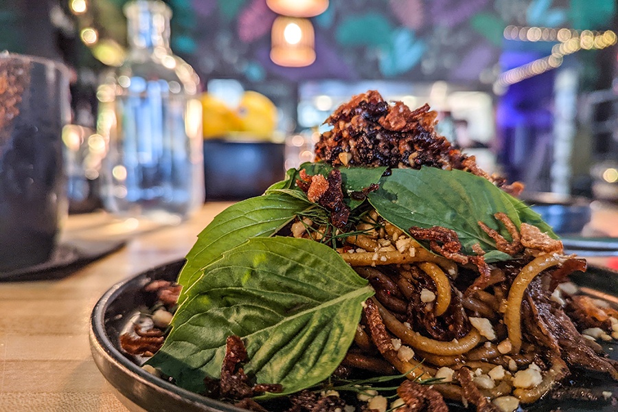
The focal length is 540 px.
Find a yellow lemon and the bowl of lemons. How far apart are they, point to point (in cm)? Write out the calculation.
Yellow lemon: at (257, 115), depth: about 87.0 cm
Bowl of lemons: at (241, 147), depth: about 81.9 cm
Difference in the image plane: about 6.1 cm
Depth difference = 87.0 - 81.9 = 5.1 cm
Distance = sqrt(difference in the image plane^2 + depth difference^2) = sqrt(6.1^2 + 5.1^2) = 8.0 cm
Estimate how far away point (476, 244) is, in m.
0.287
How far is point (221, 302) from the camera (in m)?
0.268
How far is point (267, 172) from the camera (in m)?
0.842
